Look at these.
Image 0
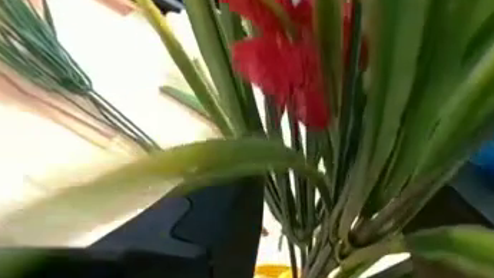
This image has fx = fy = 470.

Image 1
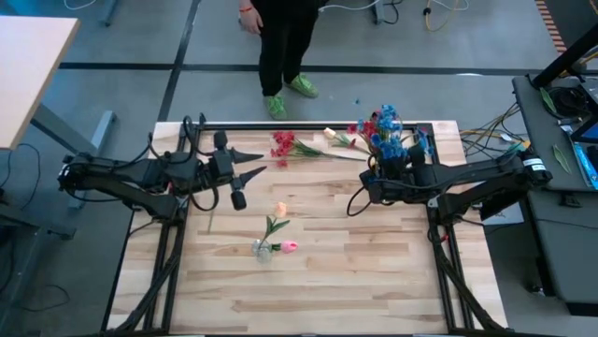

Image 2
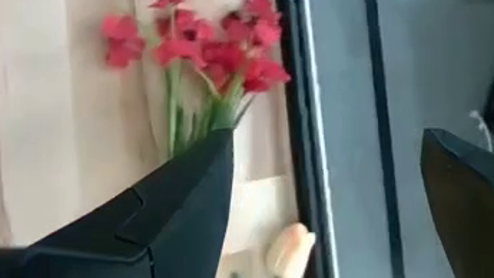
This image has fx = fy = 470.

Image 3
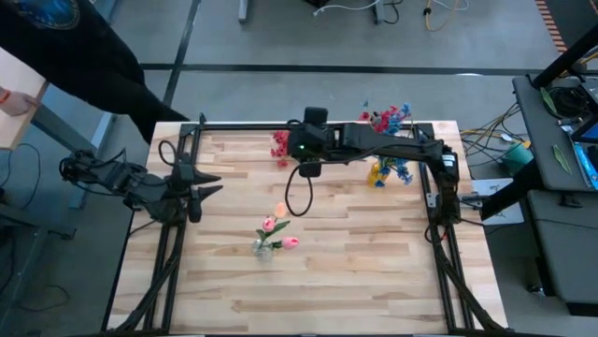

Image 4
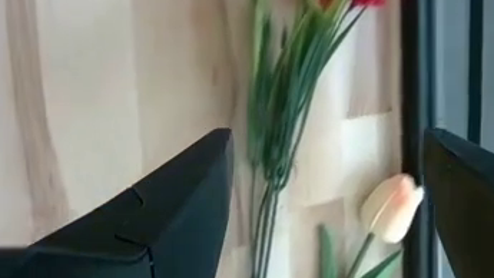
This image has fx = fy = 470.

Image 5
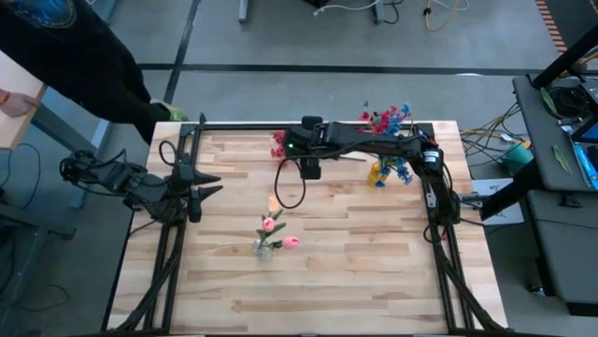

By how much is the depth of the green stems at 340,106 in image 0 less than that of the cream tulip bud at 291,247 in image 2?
29.7 cm
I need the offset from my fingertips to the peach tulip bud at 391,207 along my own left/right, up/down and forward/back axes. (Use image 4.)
right: 5.3 cm, down: 13.4 cm, forward: 16.0 cm
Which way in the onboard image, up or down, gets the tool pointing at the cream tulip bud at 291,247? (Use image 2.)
down
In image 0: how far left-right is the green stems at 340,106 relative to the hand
left: 0.2 cm
